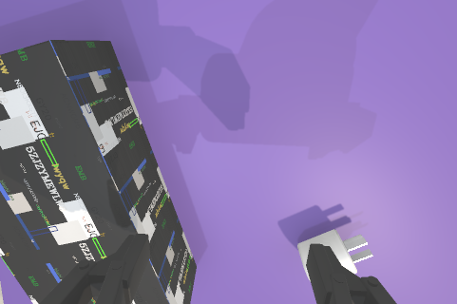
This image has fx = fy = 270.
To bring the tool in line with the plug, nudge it right.
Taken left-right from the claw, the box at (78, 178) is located 8.1 cm left.
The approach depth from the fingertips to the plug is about 5.0 cm.
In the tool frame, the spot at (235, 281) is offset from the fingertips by 0.3 cm right, 10.7 cm down and 7.2 cm forward.
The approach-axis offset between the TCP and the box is 1.2 cm.
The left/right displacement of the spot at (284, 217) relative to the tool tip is 4.4 cm right.
